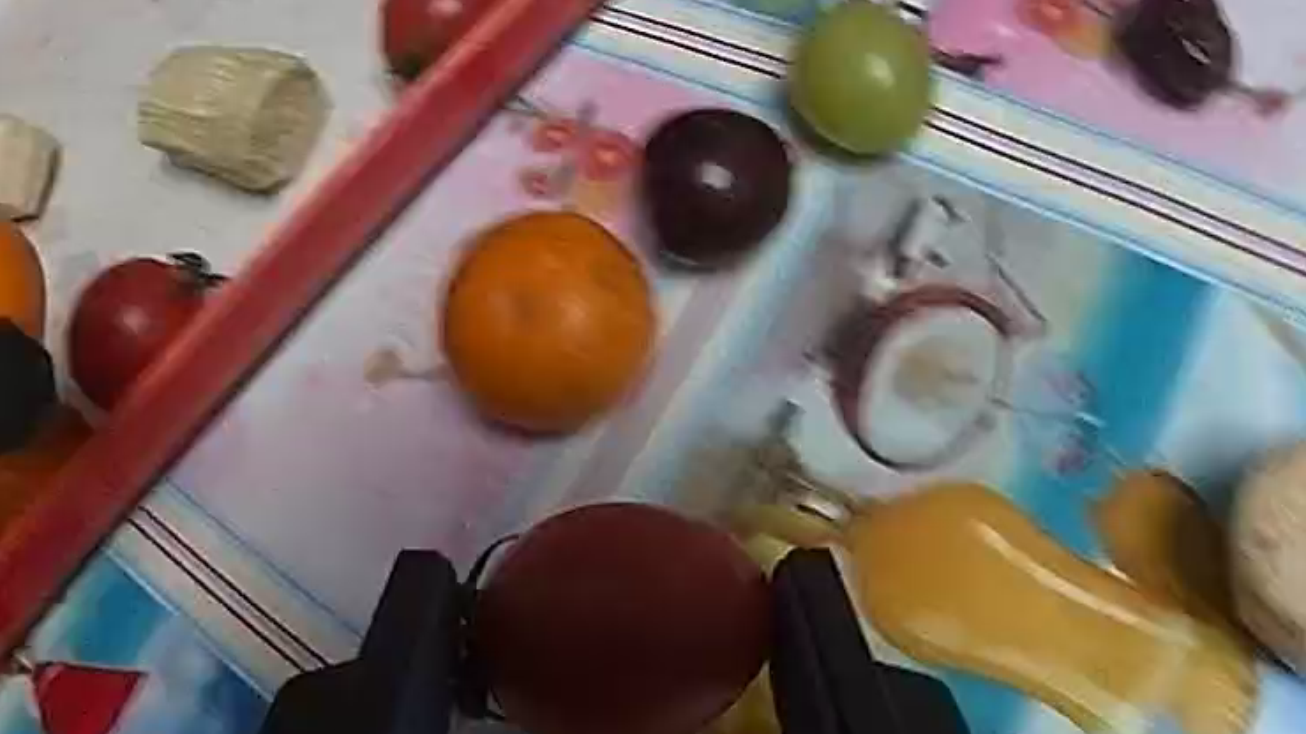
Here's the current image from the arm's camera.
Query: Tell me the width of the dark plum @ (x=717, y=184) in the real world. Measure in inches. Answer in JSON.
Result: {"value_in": 1.0}
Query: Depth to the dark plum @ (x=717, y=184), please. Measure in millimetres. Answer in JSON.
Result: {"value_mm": 178}
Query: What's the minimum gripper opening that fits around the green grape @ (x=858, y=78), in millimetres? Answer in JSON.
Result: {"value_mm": 26}
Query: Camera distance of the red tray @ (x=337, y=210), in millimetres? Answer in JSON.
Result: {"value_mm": 197}
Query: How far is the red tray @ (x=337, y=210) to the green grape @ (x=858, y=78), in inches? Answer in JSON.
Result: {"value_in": 3.8}
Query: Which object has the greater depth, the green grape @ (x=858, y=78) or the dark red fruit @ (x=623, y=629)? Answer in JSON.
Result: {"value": "green grape"}
